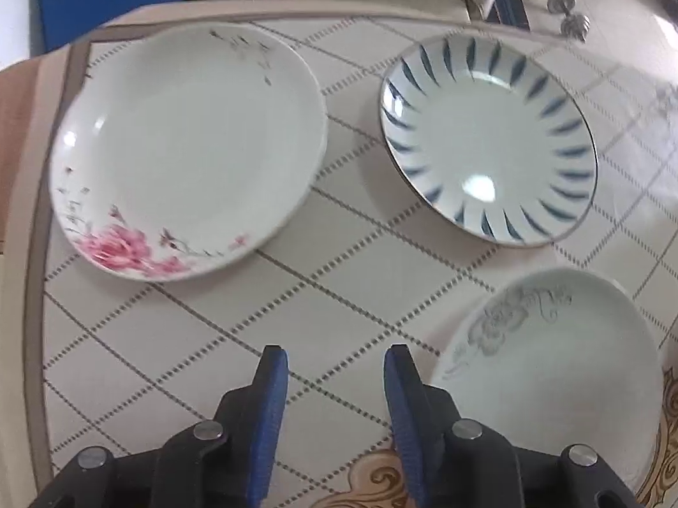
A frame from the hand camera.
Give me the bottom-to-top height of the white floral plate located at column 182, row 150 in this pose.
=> It's 1.9 centimetres tall.
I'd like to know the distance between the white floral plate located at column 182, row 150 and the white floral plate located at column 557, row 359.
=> Close to 32.1 centimetres.
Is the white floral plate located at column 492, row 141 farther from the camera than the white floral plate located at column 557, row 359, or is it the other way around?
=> The white floral plate located at column 492, row 141 sits farther back.
